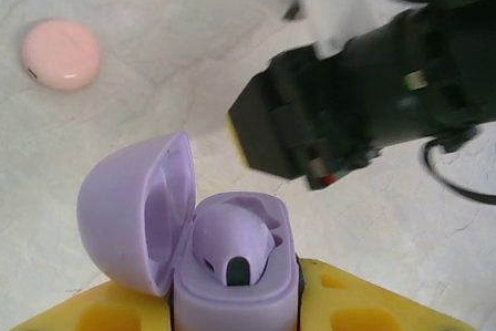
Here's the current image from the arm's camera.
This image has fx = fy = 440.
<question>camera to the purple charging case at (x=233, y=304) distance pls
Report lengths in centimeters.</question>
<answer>6.0cm</answer>
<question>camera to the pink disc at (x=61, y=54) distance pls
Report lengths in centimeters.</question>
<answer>28.0cm</answer>
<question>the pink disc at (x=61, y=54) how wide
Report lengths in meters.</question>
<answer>0.049m</answer>
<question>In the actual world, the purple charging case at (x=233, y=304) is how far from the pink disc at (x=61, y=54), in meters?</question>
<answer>0.256m</answer>
